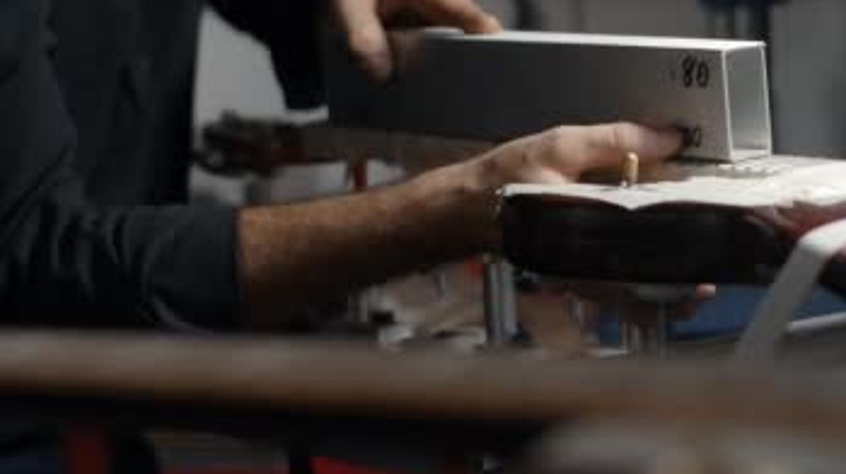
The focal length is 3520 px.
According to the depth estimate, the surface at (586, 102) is 1.83 metres from the camera.
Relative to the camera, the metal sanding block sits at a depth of 1.86 metres.
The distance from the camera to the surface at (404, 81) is 1.99 metres.
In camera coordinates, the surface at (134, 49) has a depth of 2.08 metres.
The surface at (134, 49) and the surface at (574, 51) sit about 0.37 metres from each other.
